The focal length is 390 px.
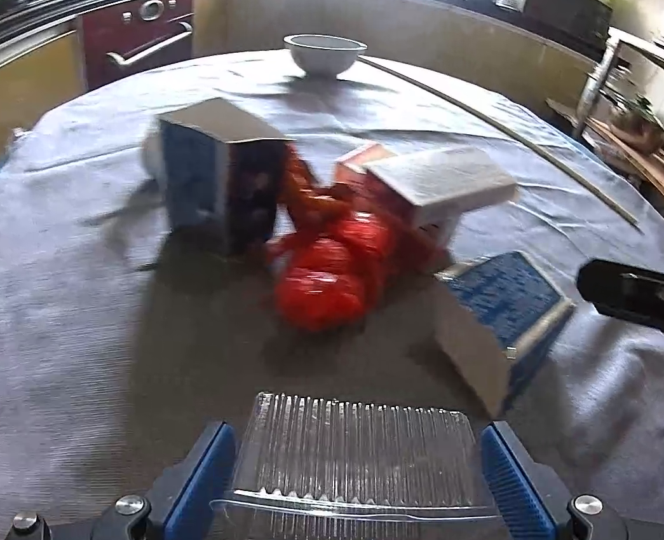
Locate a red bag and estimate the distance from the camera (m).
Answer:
(330,277), 0.176 m

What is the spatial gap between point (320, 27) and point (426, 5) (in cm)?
41.9

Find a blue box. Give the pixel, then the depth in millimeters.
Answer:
(505,313), 176 millimeters

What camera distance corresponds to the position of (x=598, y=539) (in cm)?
4.9

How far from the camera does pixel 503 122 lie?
528 mm

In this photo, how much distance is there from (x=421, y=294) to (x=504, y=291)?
6.1 centimetres

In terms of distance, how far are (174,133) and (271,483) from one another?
6.87 inches

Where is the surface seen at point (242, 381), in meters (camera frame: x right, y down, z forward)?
(-0.044, 0.053, 0.180)

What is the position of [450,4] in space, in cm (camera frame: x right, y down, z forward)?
(43.6, -106.6, 122.4)

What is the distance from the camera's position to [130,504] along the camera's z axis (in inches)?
2.61

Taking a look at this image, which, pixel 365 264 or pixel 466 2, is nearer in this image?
pixel 365 264

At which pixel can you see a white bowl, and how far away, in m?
[323, 53], 0.492 m

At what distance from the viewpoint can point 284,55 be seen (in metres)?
0.637

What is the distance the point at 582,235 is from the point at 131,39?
0.932 meters

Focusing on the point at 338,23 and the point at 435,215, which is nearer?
the point at 435,215

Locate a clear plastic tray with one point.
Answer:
[359,476]

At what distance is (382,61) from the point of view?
2.227 feet

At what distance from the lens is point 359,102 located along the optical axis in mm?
471

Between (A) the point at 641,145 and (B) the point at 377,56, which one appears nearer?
(A) the point at 641,145

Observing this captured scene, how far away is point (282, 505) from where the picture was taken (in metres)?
0.090

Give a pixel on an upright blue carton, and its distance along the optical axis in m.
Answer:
[221,179], 0.192 m

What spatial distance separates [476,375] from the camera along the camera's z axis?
183mm
